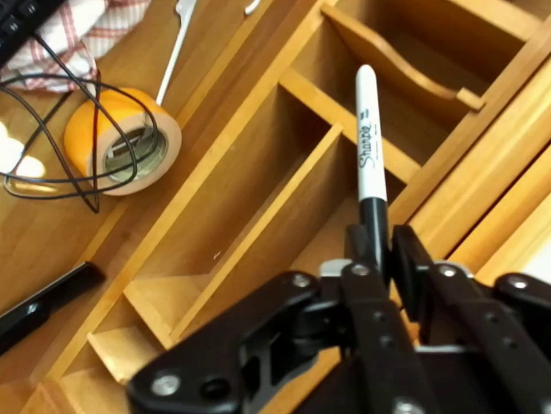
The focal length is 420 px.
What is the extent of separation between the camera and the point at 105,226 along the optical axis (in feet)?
2.013

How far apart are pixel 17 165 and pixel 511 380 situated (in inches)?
19.88

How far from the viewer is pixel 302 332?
0.393ft

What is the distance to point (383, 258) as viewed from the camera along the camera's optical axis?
162mm

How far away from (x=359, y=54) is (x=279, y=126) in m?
0.110

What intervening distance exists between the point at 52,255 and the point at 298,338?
55.9 cm

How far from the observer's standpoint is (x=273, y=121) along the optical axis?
0.436 meters

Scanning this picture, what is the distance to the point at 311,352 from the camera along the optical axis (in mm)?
122

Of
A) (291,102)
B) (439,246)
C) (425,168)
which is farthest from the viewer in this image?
(291,102)

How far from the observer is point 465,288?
115 mm

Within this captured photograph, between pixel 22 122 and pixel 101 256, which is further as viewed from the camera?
pixel 101 256

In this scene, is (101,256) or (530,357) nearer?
(530,357)

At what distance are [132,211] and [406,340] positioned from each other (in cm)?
58.1

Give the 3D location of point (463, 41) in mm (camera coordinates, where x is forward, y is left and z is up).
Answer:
(396, -181, 160)

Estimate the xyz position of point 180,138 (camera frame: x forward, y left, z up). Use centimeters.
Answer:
(52.6, 11.6, 8.4)

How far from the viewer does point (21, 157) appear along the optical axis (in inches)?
18.07

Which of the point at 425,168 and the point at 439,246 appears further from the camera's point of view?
the point at 425,168

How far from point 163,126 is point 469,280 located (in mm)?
430

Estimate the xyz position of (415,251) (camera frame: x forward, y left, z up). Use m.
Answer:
(0.142, -0.048, -0.015)

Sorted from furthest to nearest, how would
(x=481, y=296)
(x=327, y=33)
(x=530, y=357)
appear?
(x=327, y=33)
(x=481, y=296)
(x=530, y=357)

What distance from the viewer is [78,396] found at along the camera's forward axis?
1.573 feet

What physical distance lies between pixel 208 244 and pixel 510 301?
0.433 metres

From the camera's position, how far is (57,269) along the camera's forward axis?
0.612 metres
